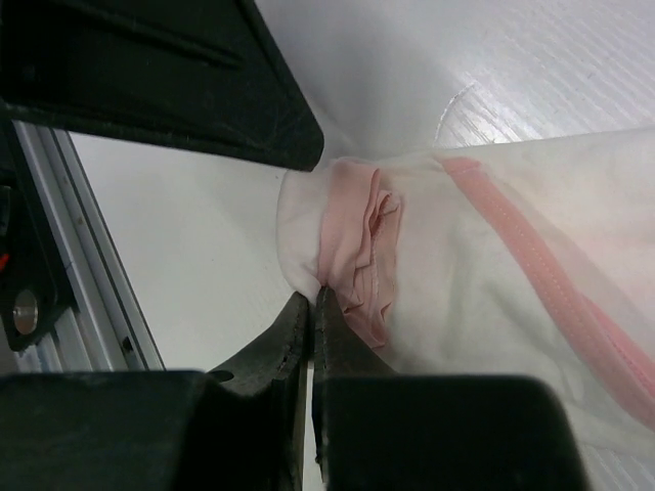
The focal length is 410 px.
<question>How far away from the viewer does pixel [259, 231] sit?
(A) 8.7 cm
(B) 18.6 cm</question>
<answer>B</answer>
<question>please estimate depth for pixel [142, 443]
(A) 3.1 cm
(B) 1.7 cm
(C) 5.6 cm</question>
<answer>A</answer>
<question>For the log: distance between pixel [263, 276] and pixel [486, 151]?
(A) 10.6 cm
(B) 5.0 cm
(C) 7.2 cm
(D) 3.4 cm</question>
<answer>A</answer>
